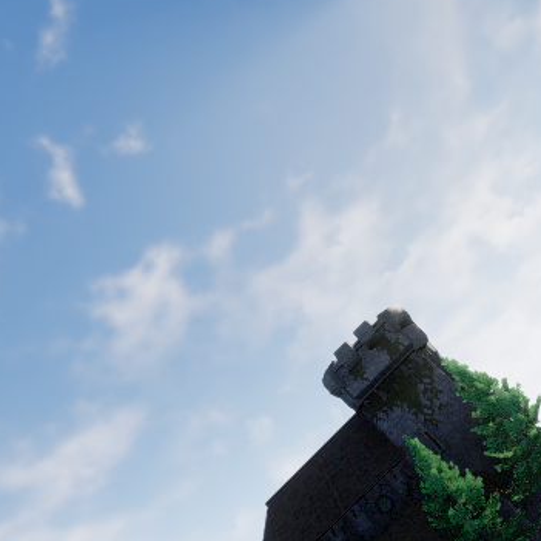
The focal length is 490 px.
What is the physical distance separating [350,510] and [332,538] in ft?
8.33

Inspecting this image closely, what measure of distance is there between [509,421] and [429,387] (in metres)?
9.41

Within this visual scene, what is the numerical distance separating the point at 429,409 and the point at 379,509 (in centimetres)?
779

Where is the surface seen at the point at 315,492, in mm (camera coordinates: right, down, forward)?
(3573, 17154, 35356)

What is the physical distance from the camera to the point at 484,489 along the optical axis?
2633cm

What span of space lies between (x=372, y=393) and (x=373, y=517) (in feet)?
28.1

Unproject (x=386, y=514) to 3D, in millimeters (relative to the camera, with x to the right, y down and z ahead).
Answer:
(8093, 16904, 31173)

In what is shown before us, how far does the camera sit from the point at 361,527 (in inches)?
1235

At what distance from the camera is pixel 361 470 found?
3333 cm

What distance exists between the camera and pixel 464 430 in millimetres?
30517

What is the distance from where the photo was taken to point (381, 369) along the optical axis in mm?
34149

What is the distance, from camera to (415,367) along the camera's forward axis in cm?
3361

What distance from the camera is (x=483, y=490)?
948 inches

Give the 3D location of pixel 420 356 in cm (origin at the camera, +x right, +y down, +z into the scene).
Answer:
(1083, 634, 3370)

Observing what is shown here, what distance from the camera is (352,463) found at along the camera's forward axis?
113 feet

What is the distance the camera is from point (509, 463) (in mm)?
24416

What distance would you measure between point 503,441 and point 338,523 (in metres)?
14.3
